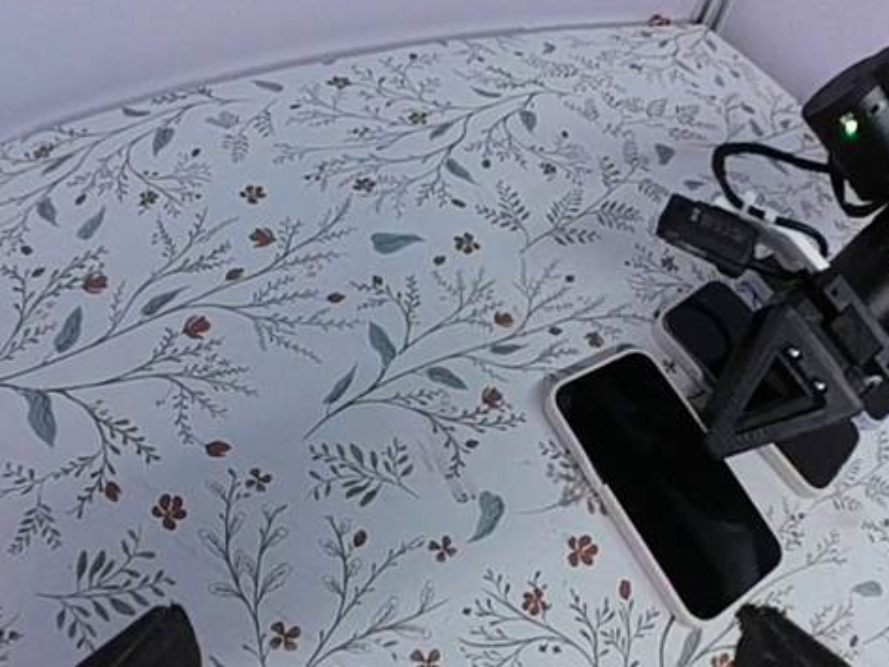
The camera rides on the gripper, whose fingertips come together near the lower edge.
To line up with the phone case at <602, 359>, the gripper must shift right.
Ignoring sideways offset, the phone case at <602, 359> is ahead of the fingertips along the gripper's axis by 25.8 centimetres.
